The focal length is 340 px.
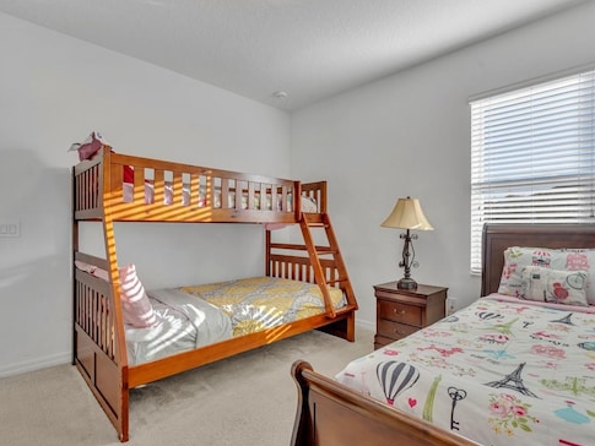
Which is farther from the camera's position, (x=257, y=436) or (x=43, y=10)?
(x=43, y=10)

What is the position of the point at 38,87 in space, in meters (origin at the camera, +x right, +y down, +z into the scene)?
(-2.06, -1.09, 2.99)

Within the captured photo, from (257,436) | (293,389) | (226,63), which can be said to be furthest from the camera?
(226,63)

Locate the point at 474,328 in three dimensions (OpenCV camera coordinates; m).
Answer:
(0.87, 0.52, 1.58)

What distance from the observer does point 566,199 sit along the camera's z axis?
2365mm

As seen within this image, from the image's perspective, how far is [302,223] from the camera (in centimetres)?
331

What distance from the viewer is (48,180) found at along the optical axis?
3033 mm

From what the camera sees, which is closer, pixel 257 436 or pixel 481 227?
pixel 257 436

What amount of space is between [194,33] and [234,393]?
9.36 feet

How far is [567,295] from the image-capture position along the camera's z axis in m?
1.92

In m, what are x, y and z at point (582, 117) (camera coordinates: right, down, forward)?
(2.10, -0.78, 2.31)

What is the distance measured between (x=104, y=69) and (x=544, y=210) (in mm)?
3952

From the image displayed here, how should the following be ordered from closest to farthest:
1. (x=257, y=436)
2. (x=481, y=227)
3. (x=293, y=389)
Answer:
1. (x=257, y=436)
2. (x=293, y=389)
3. (x=481, y=227)

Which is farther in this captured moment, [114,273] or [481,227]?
[481,227]

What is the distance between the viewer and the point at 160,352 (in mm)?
2169

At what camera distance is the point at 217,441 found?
73.3 inches

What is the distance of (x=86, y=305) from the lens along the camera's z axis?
8.93 feet

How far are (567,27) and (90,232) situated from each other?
4245 mm

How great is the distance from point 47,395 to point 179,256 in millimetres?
1560

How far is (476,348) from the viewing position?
132cm

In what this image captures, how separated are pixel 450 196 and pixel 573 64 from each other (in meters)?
1.31

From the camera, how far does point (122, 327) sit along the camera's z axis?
79.9 inches

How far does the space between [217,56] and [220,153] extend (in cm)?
108
